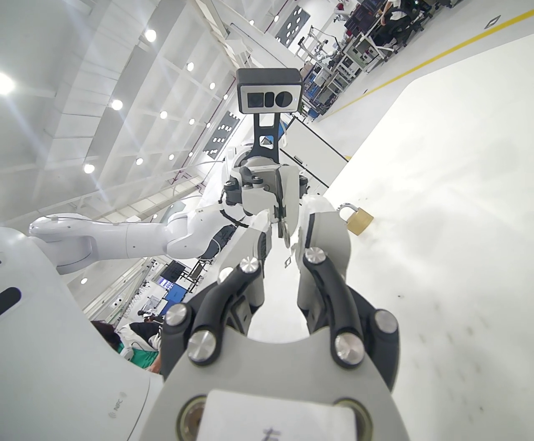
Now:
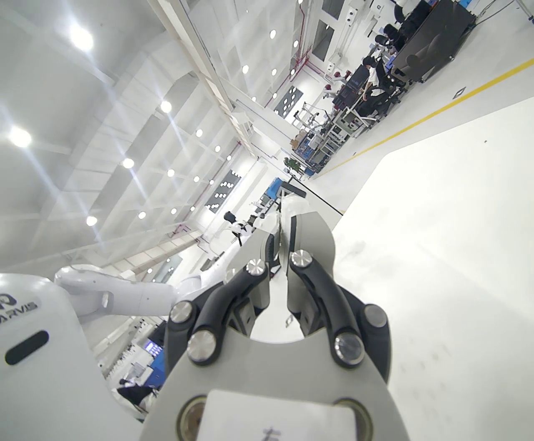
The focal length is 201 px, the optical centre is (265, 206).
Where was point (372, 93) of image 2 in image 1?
[392, 17]
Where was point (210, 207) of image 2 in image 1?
[209, 152]
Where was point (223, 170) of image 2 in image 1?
[220, 111]
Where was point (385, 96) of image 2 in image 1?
[407, 21]
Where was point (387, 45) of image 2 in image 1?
out of view
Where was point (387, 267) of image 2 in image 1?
[409, 216]
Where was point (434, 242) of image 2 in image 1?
[476, 187]
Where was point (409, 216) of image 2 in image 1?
[441, 155]
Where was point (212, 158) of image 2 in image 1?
[206, 96]
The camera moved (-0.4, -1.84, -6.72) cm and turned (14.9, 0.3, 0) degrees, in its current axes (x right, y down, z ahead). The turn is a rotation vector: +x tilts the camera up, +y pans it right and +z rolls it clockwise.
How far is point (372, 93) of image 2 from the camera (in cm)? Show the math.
In image 1: (392, 17)
Lens distortion: too large to triangulate
Estimated depth ~ 392.6 cm
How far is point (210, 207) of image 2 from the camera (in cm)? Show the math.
In image 1: (209, 152)
Lens distortion: small
Without the rotation = (209, 152) rotated by (-14.9, -0.3, 0) degrees = (210, 205)
Shift in y = 205 - 207 = -2 px, too small to triangulate
Estimated depth ~ 678.9 cm
